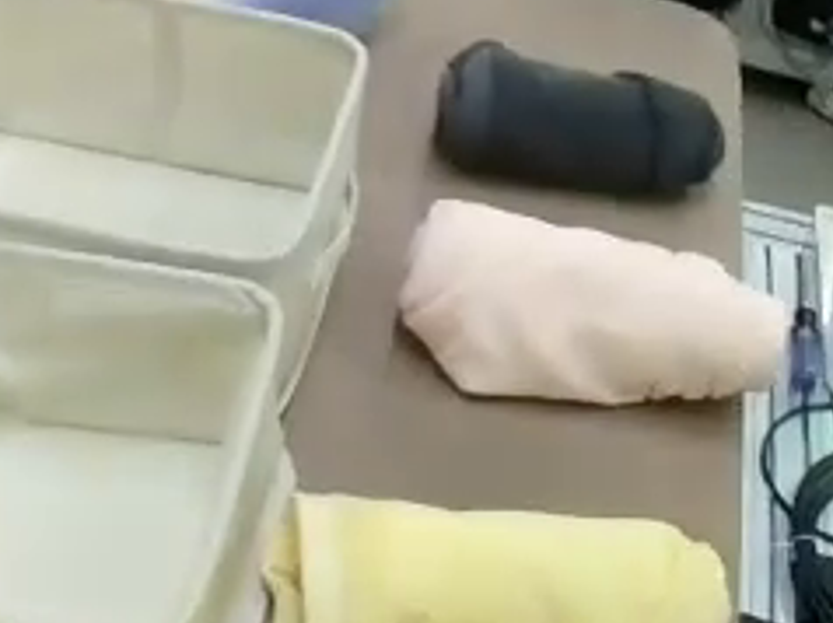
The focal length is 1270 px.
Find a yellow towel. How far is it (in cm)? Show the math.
Position in the image: (607, 610)
Edge pixels: (270, 590), (728, 607)
Size in pixels = sqrt((728 - 270)^2 + (607 - 590)^2) = 458 px
Actual size ≈ 23.4 cm
Depth = focal length * actual size / size in pixels = 1270 * 23.4 / 458 = 64.9 cm
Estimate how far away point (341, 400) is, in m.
0.755
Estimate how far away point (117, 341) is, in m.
0.656
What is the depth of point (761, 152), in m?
2.457
